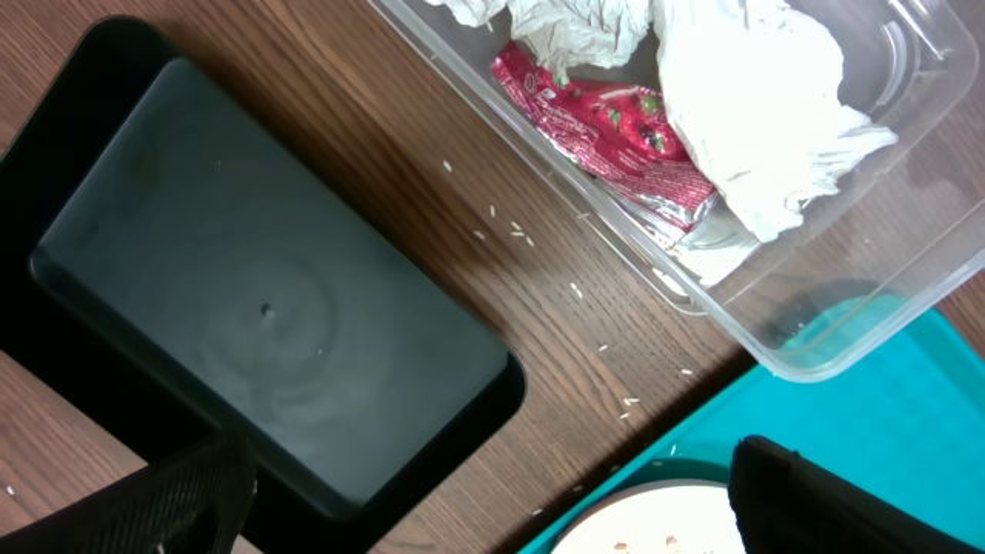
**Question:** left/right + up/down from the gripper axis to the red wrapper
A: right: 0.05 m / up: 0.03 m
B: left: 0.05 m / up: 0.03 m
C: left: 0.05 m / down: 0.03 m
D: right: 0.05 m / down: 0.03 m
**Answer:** A

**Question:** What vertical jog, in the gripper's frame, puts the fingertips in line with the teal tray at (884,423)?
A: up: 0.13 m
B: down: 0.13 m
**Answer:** B

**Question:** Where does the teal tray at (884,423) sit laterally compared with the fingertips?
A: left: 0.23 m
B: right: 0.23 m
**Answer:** B

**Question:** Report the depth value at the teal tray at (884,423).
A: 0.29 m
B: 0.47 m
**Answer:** A

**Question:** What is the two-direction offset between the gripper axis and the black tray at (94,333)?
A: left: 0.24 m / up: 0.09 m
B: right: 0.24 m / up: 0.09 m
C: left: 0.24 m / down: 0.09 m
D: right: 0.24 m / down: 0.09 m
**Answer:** C

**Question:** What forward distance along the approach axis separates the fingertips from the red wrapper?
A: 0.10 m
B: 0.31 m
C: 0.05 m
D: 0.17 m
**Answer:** D

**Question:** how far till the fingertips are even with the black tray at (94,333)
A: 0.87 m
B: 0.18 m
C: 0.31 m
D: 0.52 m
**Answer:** B

